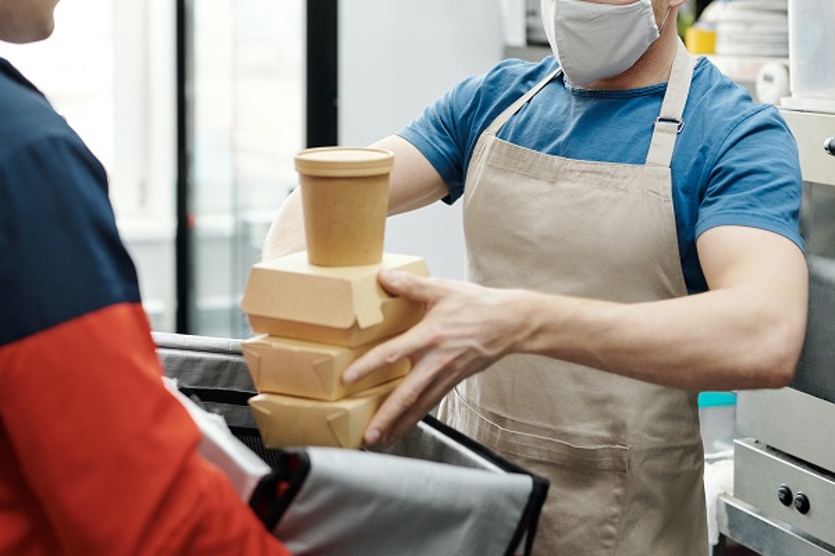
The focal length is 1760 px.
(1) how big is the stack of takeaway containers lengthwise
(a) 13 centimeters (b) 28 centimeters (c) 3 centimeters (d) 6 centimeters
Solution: b
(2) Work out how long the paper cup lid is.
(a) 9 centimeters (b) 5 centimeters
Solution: a
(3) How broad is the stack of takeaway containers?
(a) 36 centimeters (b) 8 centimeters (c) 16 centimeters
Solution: c
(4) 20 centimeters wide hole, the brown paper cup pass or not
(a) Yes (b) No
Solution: a
